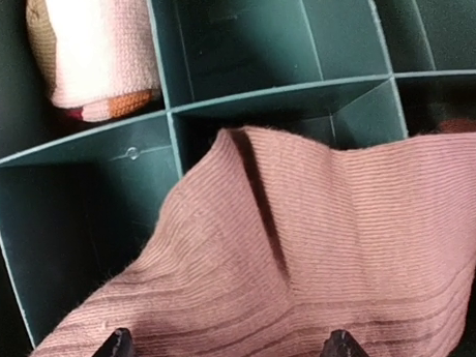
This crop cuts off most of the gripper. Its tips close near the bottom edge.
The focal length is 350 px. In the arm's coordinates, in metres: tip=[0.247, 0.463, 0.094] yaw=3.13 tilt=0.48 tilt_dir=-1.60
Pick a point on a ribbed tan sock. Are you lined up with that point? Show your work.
Ribbed tan sock: at (289, 240)
Where the gripper would land: (229, 338)
Error right in the image ~ 0.016 m
Error up in the image ~ 0.024 m
Image right, in the arm's axes = (cos(yaw), sin(yaw)) = (cos(3.13), sin(3.13)) = (-1.000, 0.012)
Image up, in the arm's axes = (-sin(yaw), cos(yaw)) = (-0.012, -1.000)
Move = error right * image right + error up * image up = 0.016 * (-1.000, 0.012) + 0.024 * (-0.012, -1.000) = (-0.016, -0.024) m
Target = tip + move = (0.247, 0.463) + (-0.016, -0.024) = (0.231, 0.439) m
Length of the move = sqrt((-0.016)**2 + (-0.024)**2) = 0.029 m
Lined up (within 0.02 m)? 0.029 >= 0.02, so no
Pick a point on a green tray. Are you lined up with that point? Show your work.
Green tray: at (29, 207)
Where the gripper would land: (229, 338)
Error right in the image ~ -0.068 m
Error up in the image ~ 0.033 m
Image right, in the arm's axes = (cos(yaw), sin(yaw)) = (cos(3.13), sin(3.13)) = (-1.000, 0.012)
Image up, in the arm's axes = (-sin(yaw), cos(yaw)) = (-0.012, -1.000)
Move = error right * image right + error up * image up = -0.068 * (-1.000, 0.012) + 0.033 * (-0.012, -1.000) = (0.068, -0.034) m
Target = tip + move = (0.247, 0.463) + (0.068, -0.034) = (0.315, 0.429) m
Length of the move = sqrt(0.068**2 + (-0.034)**2) = 0.076 m
Lined up (within 0.02 m)? 0.076 >= 0.02, so no
